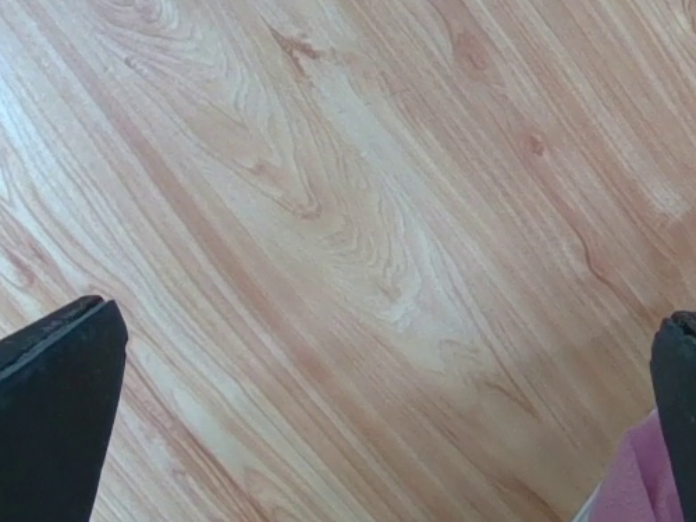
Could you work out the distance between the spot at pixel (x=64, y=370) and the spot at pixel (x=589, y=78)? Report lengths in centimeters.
31.8 cm.

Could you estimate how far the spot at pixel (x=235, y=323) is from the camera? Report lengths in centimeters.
38.4 cm.

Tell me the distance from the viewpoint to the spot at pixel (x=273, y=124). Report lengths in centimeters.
37.9 cm.

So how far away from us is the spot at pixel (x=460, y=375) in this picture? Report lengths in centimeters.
39.4 cm.

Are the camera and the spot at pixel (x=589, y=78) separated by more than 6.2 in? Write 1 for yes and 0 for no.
1

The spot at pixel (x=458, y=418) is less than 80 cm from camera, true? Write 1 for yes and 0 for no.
1

